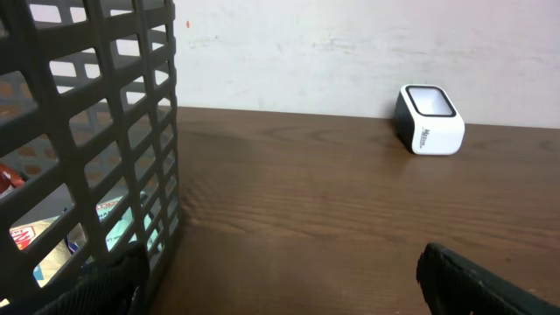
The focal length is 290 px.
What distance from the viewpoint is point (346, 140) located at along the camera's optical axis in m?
0.512

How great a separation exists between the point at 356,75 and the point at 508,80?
0.299 metres

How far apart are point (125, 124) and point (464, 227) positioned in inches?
14.64

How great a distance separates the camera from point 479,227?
340 mm

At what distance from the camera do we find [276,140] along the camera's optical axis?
0.502 m

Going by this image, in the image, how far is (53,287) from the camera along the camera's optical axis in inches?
2.46

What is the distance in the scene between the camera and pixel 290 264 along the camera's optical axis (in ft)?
0.935

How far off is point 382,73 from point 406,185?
0.254 metres

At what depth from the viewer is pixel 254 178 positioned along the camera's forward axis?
1.324 feet

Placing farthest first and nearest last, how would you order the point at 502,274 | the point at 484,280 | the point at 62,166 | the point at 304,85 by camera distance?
the point at 304,85 → the point at 502,274 → the point at 62,166 → the point at 484,280

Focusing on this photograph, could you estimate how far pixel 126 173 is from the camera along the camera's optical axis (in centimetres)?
16.1

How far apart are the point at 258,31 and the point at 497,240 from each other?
1.590ft

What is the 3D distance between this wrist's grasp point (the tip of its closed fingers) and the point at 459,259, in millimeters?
53

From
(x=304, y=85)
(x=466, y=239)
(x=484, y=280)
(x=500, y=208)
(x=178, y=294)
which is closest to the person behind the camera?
(x=484, y=280)

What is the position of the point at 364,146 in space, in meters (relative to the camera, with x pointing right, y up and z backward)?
(0.144, 0.020, -0.496)

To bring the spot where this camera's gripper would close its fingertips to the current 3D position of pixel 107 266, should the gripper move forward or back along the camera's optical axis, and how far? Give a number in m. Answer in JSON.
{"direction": "back", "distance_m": 0.022}

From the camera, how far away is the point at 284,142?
497 mm

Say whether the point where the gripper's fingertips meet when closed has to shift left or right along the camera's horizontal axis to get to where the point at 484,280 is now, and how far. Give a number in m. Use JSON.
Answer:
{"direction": "right", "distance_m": 0.049}

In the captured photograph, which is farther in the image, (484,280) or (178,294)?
(178,294)

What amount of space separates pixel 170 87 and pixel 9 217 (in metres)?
0.130

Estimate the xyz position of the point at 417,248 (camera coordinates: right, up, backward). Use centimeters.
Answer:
(14.8, -9.9, -30.9)

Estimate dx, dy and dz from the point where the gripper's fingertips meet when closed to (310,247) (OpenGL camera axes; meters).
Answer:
(0.031, -0.062, -0.209)

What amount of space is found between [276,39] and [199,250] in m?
0.405

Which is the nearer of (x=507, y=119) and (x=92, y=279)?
(x=92, y=279)

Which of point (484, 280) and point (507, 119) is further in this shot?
point (507, 119)

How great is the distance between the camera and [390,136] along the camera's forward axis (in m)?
0.534

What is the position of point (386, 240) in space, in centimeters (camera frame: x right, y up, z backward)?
(11.7, -9.2, -31.8)
